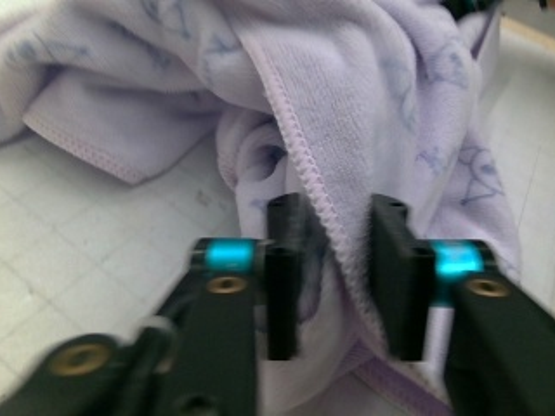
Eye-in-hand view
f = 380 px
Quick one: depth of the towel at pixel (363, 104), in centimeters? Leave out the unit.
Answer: 10.1
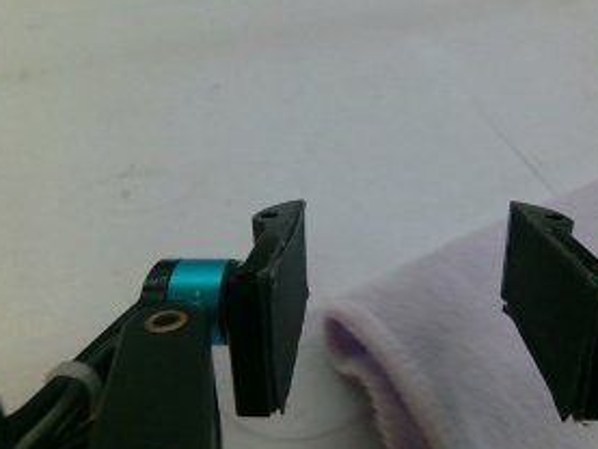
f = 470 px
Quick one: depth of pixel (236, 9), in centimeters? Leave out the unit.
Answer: 23.4
